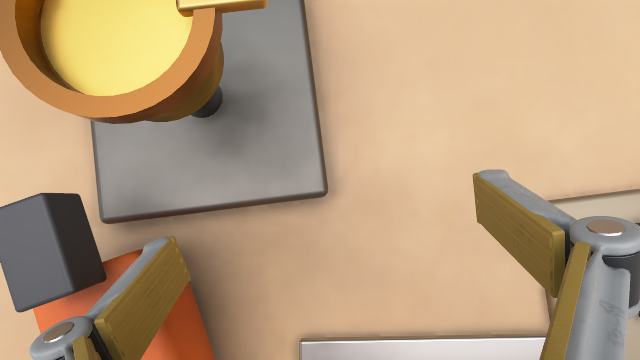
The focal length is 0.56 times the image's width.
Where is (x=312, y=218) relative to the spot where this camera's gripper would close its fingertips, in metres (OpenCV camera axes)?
(-0.007, 0.002, 0.065)

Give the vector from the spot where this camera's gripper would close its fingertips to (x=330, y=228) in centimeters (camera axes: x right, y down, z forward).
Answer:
(0.5, 0.8, 6.5)

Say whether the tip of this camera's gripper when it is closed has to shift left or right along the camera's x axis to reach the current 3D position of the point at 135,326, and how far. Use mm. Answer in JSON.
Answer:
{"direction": "left", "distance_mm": 69}

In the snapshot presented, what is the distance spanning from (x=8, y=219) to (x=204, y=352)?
0.12 metres

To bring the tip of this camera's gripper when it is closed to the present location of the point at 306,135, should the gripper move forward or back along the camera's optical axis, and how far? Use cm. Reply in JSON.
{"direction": "forward", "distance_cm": 5.3}

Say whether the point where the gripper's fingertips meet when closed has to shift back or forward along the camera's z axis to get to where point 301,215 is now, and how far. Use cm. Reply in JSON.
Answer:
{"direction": "forward", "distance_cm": 6.5}

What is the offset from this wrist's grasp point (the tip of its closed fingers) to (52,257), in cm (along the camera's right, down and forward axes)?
(-11.3, 0.9, -1.8)

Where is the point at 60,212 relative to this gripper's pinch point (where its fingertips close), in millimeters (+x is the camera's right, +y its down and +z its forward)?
(-116, -9, -10)

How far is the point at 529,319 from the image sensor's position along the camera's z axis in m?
0.23

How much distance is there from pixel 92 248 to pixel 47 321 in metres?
0.04

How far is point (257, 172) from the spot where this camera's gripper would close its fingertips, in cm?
7.1

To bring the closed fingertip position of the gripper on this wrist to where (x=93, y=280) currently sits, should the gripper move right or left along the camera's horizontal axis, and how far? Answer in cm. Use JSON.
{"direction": "left", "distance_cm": 10.5}

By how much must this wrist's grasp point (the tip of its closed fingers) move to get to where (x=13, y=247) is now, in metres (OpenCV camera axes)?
(-0.129, 0.005, -0.018)

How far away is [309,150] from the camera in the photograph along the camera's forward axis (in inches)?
8.80

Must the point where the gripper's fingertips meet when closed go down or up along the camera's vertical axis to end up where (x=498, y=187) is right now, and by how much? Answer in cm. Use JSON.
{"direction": "up", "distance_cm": 2.0}

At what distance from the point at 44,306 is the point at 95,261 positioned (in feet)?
0.12

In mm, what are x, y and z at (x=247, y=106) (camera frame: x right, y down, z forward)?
(-44, -45, 224)

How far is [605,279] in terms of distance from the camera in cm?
9.4

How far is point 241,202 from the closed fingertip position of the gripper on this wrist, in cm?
7.1

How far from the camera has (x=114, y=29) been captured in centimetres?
13.0
